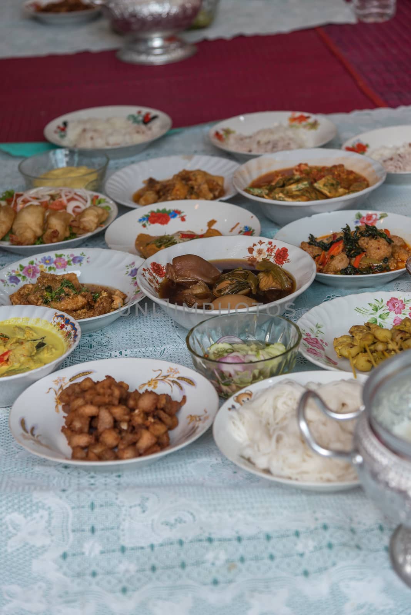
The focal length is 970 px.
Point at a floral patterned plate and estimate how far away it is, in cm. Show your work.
Location: (136, 374)
Edge pixels: (9, 421), (216, 393)
Size in the image = √((216 − 9)² + (421 − 393)²) = 209 px
True size ≈ 21.6 cm
Depth = focal length × true size / size in the image = 970 × 21.6 / 209 = 100.2 cm
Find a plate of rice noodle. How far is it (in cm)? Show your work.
Location: (280, 435)
Edge pixels: (213, 431), (354, 427)
Size in the image = √((354 − 213)² + (431 − 427)²) = 141 px
True size ≈ 13.4 cm
Depth = focal length × true size / size in the image = 970 × 13.4 / 141 = 92.2 cm
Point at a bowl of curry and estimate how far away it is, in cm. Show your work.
Location: (308, 181)
Edge pixels: (235, 186), (385, 177)
Size in the image = √((385 − 235)² + (186 − 177)²) = 150 px
True size ≈ 22.0 cm
Depth = focal length × true size / size in the image = 970 × 22.0 / 150 = 142.3 cm
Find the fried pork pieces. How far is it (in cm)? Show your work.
Location: (116, 420)
Edge pixels: (65, 418), (177, 424)
Size in the image = √((177 − 65)² + (424 − 418)²) = 112 px
True size ≈ 11.1 cm
Depth = focal length × true size / size in the image = 970 × 11.1 / 112 = 96.1 cm
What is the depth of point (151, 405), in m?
0.967
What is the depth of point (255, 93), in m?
1.900
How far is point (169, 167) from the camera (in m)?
1.593
